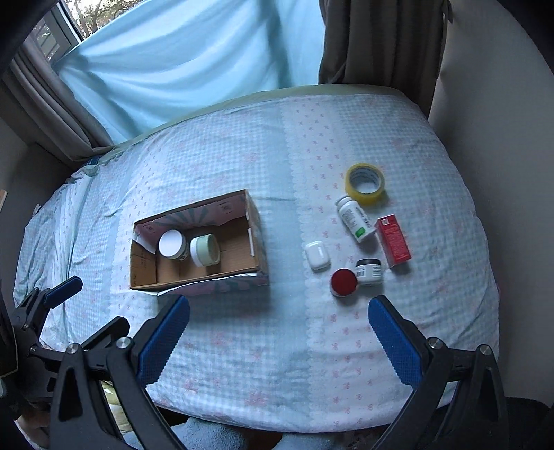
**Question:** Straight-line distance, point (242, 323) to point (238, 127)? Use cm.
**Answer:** About 56.9 centimeters

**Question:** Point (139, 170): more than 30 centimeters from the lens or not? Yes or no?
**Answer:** Yes

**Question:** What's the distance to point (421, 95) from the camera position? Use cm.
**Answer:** About 56.7 centimeters

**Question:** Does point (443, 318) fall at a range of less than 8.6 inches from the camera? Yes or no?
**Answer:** No

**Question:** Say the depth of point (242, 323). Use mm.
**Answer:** About 414 millimeters

